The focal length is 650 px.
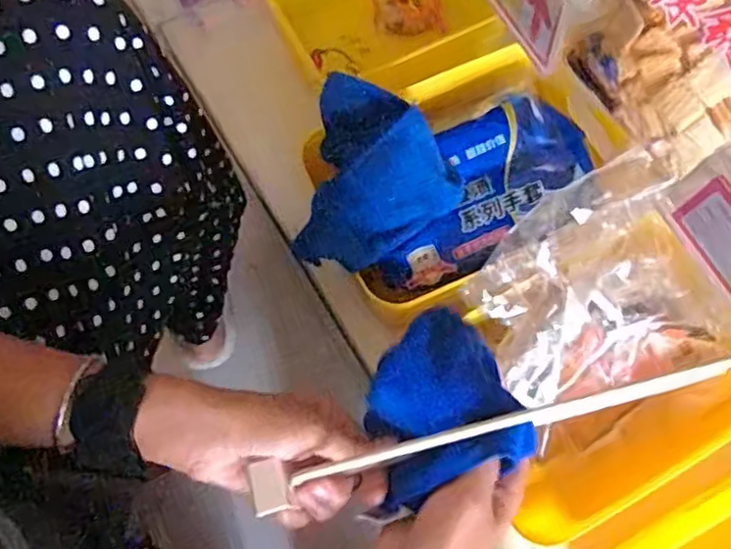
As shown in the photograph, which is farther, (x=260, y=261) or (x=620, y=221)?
(x=260, y=261)

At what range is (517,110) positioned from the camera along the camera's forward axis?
0.647m

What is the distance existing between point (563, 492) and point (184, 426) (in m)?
0.397

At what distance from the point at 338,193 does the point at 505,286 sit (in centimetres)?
17.1

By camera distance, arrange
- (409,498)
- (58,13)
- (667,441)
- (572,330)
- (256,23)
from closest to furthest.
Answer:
(409,498)
(58,13)
(572,330)
(667,441)
(256,23)

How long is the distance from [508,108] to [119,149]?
36.8 centimetres

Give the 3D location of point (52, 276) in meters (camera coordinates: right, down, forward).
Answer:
(-0.211, 0.002, 0.440)

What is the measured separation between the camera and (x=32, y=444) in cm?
37.8

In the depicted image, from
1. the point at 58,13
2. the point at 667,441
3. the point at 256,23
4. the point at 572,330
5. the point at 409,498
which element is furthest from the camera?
the point at 256,23

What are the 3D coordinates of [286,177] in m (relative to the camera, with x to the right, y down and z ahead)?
(-0.092, -0.113, 0.763)

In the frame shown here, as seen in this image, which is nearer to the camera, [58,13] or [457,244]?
[58,13]

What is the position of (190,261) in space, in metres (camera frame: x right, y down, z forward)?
(-0.164, -0.012, 0.612)

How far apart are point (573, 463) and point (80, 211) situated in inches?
19.05

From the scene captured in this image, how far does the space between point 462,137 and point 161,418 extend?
401 mm

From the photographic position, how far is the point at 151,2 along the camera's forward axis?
0.822 metres

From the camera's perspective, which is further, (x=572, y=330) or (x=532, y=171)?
(x=532, y=171)

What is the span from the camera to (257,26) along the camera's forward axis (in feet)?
2.595

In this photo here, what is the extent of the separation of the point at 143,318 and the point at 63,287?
0.097m

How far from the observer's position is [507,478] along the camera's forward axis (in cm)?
36.8

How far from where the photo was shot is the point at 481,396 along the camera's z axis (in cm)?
36.3

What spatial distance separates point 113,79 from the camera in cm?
43.8

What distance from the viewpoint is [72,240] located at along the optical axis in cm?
43.9

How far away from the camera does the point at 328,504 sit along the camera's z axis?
0.371 meters
